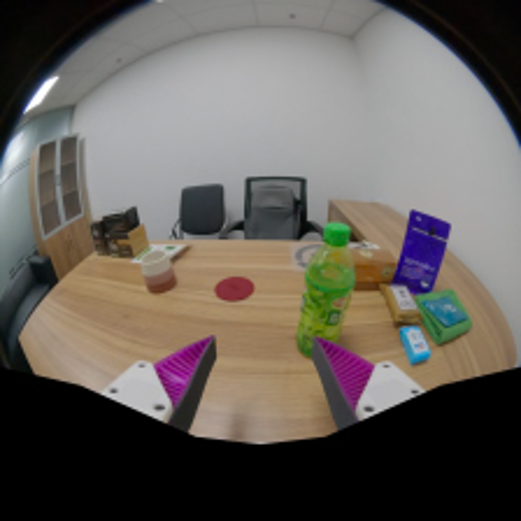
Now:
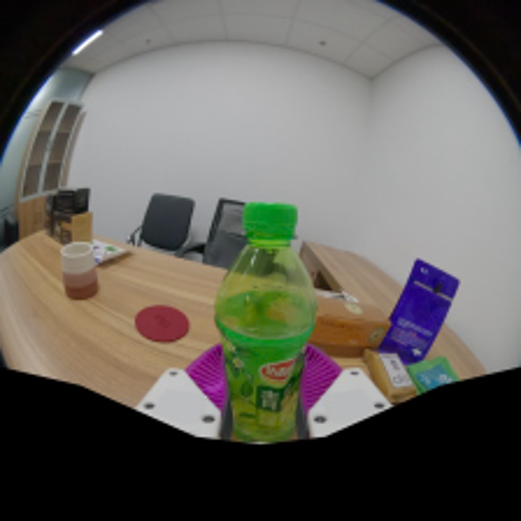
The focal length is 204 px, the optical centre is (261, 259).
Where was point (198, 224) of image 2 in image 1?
[231, 204]
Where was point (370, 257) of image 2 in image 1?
[393, 204]
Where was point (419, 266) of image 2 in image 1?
[415, 215]
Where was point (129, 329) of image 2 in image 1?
[212, 298]
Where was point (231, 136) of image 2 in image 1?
[238, 119]
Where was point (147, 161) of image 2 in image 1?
[166, 161]
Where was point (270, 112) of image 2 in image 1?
[268, 89]
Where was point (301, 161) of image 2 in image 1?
[310, 127]
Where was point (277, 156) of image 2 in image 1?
[287, 127]
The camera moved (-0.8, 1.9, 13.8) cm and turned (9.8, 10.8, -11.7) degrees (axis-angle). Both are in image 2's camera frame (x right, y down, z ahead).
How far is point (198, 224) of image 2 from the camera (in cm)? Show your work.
In image 1: (231, 204)
Lens distortion: small
Corrected for the turn = (231, 204) rotated by (-9.8, -10.8, 11.7) degrees = (201, 230)
Disparity in y = 230 − 224 = 6 px, too small to triangulate
Estimated depth ≈ 155.6 cm
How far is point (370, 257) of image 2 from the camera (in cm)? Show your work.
In image 1: (393, 204)
Lens distortion: too large to triangulate
Estimated depth ≈ 122.8 cm
